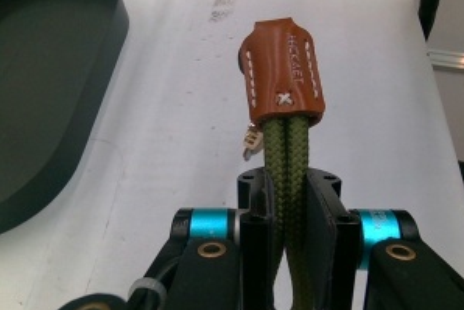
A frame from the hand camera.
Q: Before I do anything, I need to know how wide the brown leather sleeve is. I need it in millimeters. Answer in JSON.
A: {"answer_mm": 20}
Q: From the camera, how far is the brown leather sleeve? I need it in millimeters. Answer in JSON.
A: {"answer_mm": 92}
